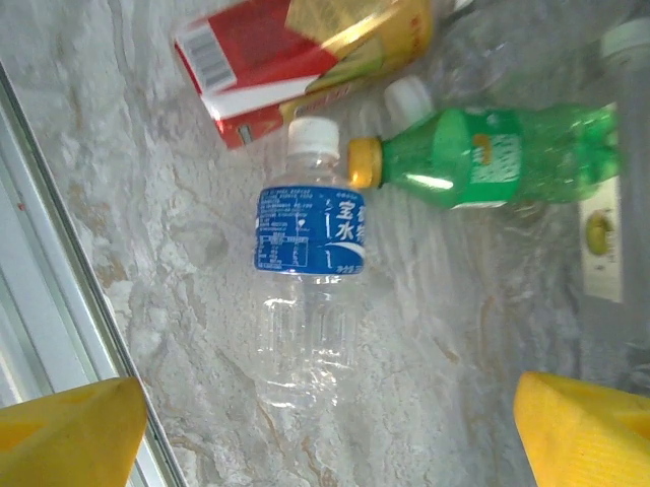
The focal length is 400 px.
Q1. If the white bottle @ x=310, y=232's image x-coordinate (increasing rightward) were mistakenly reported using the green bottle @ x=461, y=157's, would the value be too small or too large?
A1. Too large.

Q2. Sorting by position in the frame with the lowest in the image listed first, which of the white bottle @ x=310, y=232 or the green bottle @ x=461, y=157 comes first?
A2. The white bottle.

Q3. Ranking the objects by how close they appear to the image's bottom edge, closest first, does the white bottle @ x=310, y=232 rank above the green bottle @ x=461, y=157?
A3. Yes.

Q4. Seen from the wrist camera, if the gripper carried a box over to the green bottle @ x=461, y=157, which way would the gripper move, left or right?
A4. Right.

